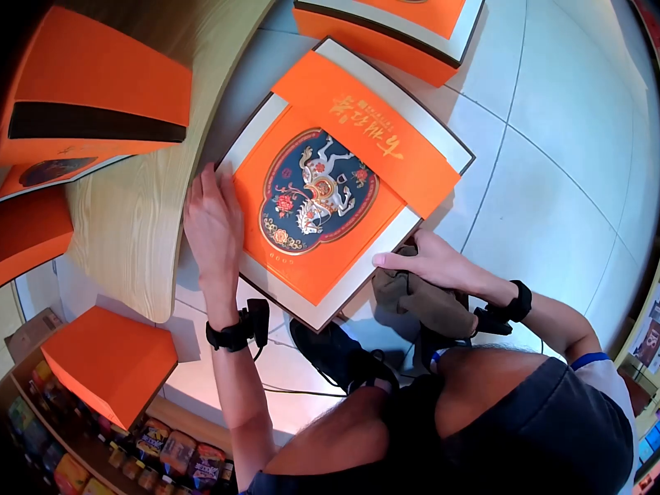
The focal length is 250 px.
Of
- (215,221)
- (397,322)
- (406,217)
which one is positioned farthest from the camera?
(397,322)

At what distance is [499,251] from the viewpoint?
1.418ft

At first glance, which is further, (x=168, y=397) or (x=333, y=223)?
(x=168, y=397)

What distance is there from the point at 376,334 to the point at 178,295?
1.477 feet

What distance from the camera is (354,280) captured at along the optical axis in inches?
13.92

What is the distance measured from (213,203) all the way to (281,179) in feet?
0.309

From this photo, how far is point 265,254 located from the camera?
35.0cm

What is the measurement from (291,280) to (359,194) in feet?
0.500

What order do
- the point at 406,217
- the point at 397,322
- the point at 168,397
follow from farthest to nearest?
the point at 168,397 > the point at 397,322 > the point at 406,217

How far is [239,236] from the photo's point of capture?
1.008 ft

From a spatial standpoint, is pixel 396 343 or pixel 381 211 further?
pixel 396 343

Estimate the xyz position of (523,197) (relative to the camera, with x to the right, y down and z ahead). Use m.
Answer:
(0.394, -0.105, 0.401)

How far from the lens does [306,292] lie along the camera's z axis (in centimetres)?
36.1

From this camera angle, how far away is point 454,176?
0.988ft

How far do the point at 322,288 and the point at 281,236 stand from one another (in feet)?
0.305

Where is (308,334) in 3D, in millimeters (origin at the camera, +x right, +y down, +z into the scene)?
(-40, 155, 436)

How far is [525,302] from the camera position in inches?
9.75

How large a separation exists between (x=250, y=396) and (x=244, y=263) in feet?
0.631

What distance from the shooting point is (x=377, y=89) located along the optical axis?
0.277 metres

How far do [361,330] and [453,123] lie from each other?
0.437 m

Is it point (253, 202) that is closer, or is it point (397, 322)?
point (253, 202)

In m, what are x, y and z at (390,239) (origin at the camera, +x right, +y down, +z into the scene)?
(0.081, -0.010, 0.334)

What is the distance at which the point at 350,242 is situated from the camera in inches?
13.31
